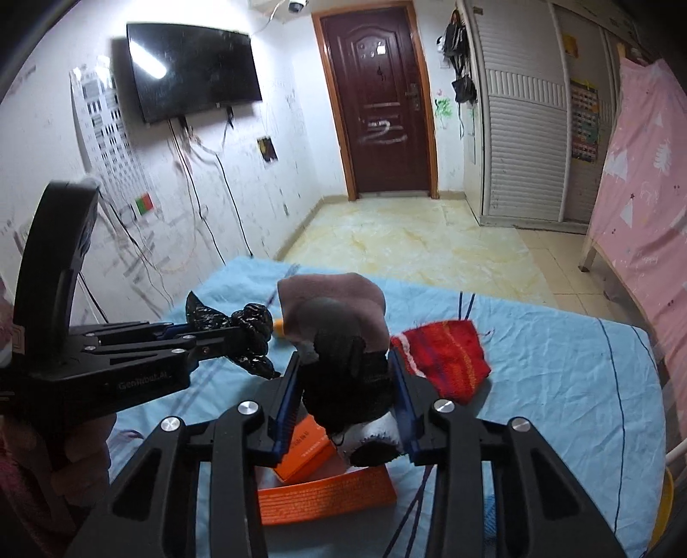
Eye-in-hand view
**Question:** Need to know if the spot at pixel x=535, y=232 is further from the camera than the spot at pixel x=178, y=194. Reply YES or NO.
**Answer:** YES.

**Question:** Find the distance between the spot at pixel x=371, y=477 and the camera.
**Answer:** The spot at pixel x=371, y=477 appears at a camera distance of 4.7 inches.

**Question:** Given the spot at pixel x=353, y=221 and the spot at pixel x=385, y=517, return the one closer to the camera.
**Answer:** Of the spot at pixel x=353, y=221 and the spot at pixel x=385, y=517, the camera is closer to the spot at pixel x=385, y=517.

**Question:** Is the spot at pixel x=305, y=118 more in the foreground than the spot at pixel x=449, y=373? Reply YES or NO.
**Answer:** NO.

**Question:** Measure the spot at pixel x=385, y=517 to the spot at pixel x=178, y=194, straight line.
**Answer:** Straight-line distance, the spot at pixel x=385, y=517 to the spot at pixel x=178, y=194: 49.0 inches.

